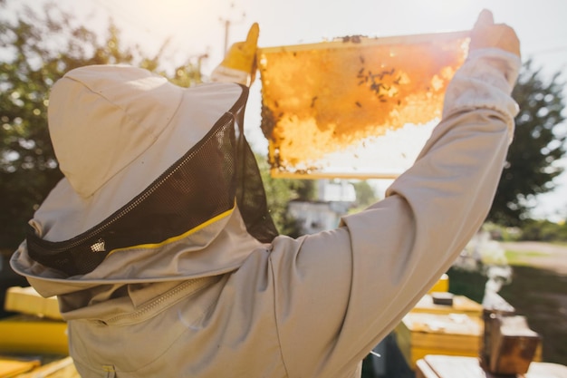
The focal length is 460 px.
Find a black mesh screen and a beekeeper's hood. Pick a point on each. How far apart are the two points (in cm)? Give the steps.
Black mesh screen: pixel (174, 202), depth ≈ 75.0 cm
Beekeeper's hood: pixel (146, 181), depth ≈ 76.1 cm
Offset in the image plane ≈ 6.0 cm
Depth offset = 76.1 - 75.0 = 1.1 cm
Distance = sqrt(offset in the image plane^2 + depth offset^2) = sqrt(6.0^2 + 1.1^2) = 6.1 cm
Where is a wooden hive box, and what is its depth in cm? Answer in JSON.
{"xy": [438, 335], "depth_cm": 188.5}
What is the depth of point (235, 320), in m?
0.745
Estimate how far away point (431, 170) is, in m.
0.793
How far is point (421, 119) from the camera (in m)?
1.299
